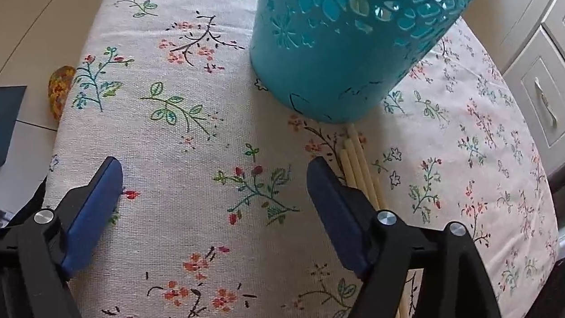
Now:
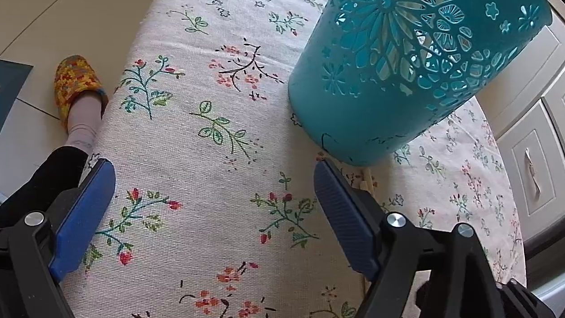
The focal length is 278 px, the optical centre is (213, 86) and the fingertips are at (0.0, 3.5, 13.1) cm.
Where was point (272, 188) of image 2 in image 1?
[237, 163]
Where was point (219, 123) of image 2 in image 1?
[171, 103]
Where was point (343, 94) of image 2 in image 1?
[297, 46]
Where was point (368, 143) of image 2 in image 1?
[341, 96]
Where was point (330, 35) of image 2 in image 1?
out of view
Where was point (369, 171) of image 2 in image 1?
[353, 127]
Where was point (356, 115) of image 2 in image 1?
[318, 67]
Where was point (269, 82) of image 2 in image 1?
[226, 50]
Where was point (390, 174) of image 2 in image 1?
[380, 126]
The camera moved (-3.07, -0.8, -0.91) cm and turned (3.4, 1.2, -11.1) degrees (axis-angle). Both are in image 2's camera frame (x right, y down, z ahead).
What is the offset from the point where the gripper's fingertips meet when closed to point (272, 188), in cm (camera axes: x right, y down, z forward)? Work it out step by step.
Same point in image 1: (237, 163)
Lens distortion: small
Corrected for the turn = (237, 163) rotated by (-3.4, -1.2, 11.1) degrees = (214, 184)
Parallax in x = 214 - 272 = -58 px
Pixels from centre = 214 - 213 = 1 px
Depth = (focal length * move right - pixels from centre * move ahead) / parallax = (278 * (-3.07) - 1 * (-0.91)) / (-58) = (-853.46 - (-0.91)) / (-58) = -852.55 / (-58) = 14.7 cm
Right of the camera: about 3.3 cm
Down from the camera: about 5.8 cm
Offset = (right, down, depth) - fingertips = (3.3, 5.8, 14.7) - (0.0, 3.5, 13.1) = (3.3, 2.3, 1.6) cm
If I closed now, would that point be between the fingertips? no
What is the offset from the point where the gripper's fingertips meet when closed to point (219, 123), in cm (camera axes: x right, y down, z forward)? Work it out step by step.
Same point in image 1: (171, 103)
Lens distortion: small
Corrected for the turn = (171, 103) rotated by (-3.4, -1.2, 11.1) degrees = (161, 111)
Parallax in x = 161 - 219 = -58 px
Pixels from centre = 161 - 213 = -52 px
Depth = (focal length * move right - pixels from centre * move ahead) / parallax = (278 * (-3.07) - (-52) * (-0.91)) / (-58) = (-853.46 - 47.32) / (-58) = -900.78 / (-58) = 15.5 cm
Right of the camera = (x - centre x) * depth / focal length = (219 - 213) * 15.5 / 278 = 0.3 cm
Down from the camera = (y - centre y) * depth / focal length = (123 - 86) * 15.5 / 278 = 2.1 cm
Offset = (right, down, depth) - fingertips = (0.3, 2.1, 15.5) - (0.0, 3.5, 13.1) = (0.3, -1.4, 2.4) cm
If I closed now, would that point be between the fingertips? no
